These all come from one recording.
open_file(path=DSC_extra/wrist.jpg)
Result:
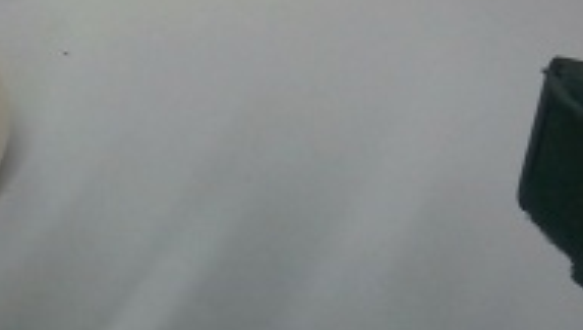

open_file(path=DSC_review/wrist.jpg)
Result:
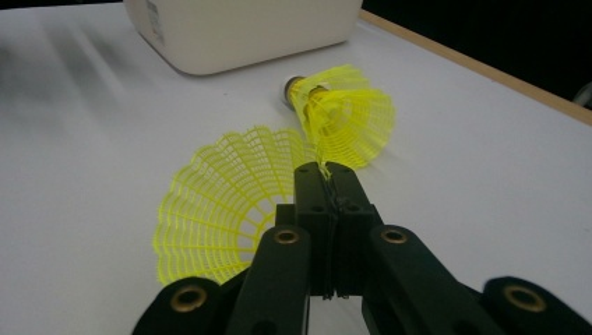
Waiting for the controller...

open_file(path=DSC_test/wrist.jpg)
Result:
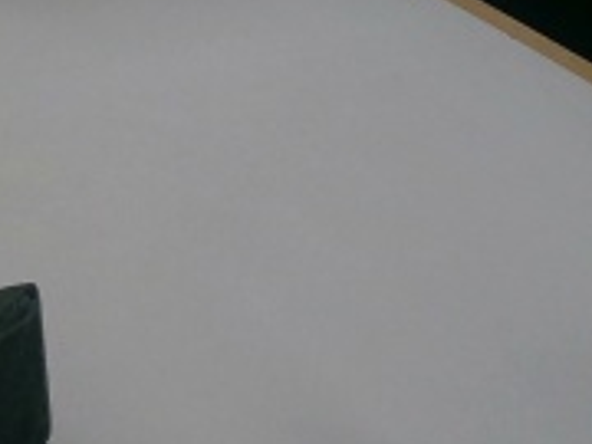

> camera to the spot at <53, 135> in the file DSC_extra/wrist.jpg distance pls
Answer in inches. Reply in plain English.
Approximately 7.3 inches.
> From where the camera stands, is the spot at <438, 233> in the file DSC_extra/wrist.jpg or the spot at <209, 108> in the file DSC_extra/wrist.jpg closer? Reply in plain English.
I'd say the spot at <438, 233> in the file DSC_extra/wrist.jpg.
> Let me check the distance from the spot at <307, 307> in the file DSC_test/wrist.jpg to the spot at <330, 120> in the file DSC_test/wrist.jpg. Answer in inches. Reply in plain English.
They're about 4.6 inches apart.
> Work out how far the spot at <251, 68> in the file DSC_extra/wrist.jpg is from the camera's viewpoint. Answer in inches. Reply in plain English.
Close to 7.6 inches.
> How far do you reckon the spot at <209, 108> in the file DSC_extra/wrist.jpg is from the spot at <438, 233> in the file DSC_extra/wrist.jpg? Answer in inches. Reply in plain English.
Roughly 2.7 inches.
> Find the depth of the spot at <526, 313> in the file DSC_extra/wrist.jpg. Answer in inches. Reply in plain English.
The depth is 5.7 inches.
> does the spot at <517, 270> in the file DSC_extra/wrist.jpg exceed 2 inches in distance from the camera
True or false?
true
